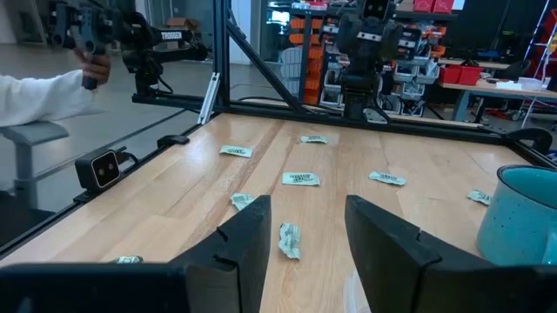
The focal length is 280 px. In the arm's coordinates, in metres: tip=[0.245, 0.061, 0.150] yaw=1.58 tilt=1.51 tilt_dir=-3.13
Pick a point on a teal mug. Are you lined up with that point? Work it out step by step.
Teal mug: pixel (517, 235)
Spot straight below the gripper: below the image
Error right in the image ≈ 0.231 m
Error up in the image ≈ 0.131 m
Image right, in the arm's axes = (cos(yaw), sin(yaw)) = (cos(1.58), sin(1.58)) = (-0.009, 1.000)
Image up, in the arm's axes = (-sin(yaw), cos(yaw)) = (-1.000, -0.009)
Move = error right * image right + error up * image up = 0.231 * (-0.009, 1.000) + 0.131 * (-1.000, -0.009) = (-0.133, 0.230) m
Goal = tip + move = (0.245, 0.061) + (-0.133, 0.230) = (0.112, 0.291) m
Distance to move = sqrt((-0.133)^2 + 0.230^2) = 0.266 m
Lined up (within 0.02 m)? 0.266 >= 0.02, so no
